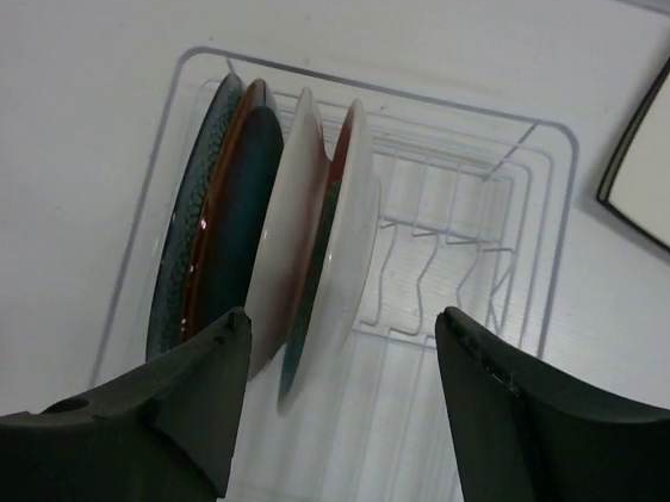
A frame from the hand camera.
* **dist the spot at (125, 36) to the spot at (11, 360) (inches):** 12.9
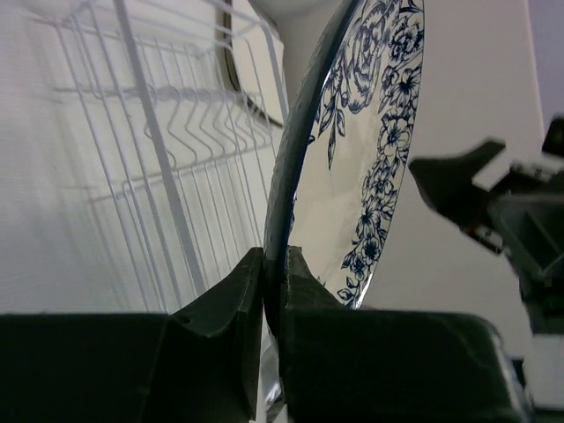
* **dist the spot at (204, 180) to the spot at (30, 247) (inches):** 10.4
